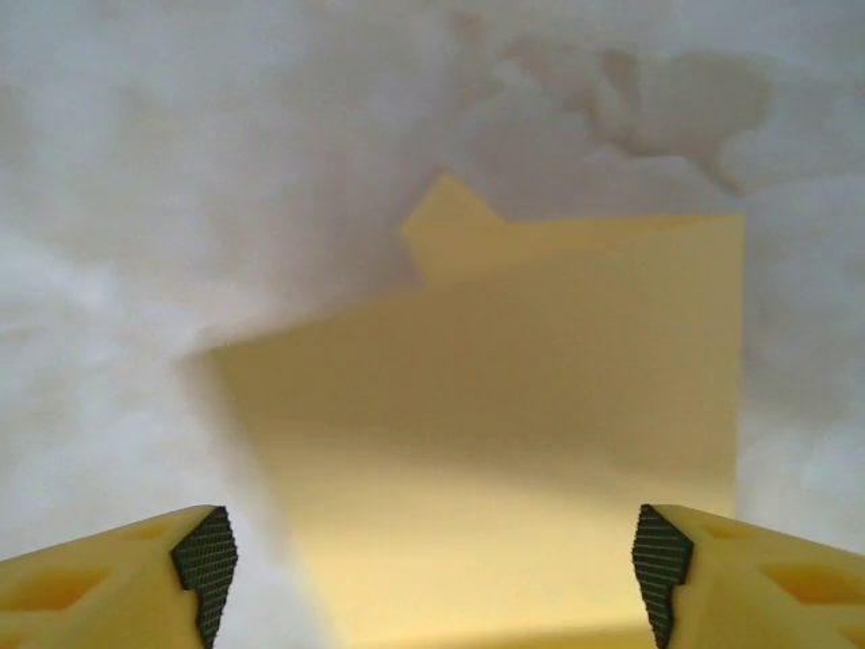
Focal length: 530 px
Operator: How much reach is still needed along the approach axis to get level with the yellow paper seen at 464,438? I need it in cm. Round it. Answer in JSON.
Robot: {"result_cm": 4}
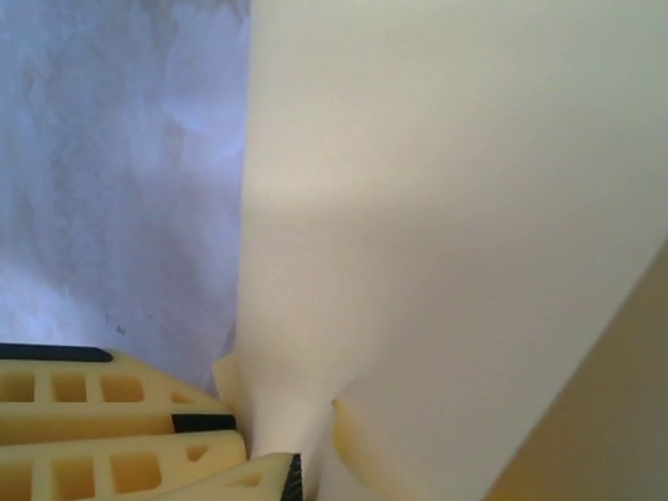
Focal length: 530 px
Operator: How much reach is still needed along the approach axis to get level with the paper seen at 485,134? I need it in cm. Round it. Answer in JSON.
Robot: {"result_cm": 1}
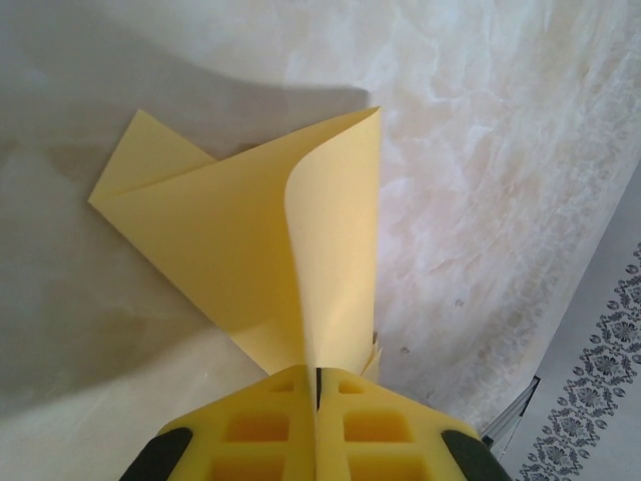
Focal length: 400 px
Operator: How much reach is still needed along the approach axis to get level with the paper seen at 263,232? I need it in cm. Round it. Answer in JSON.
Robot: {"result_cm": 1}
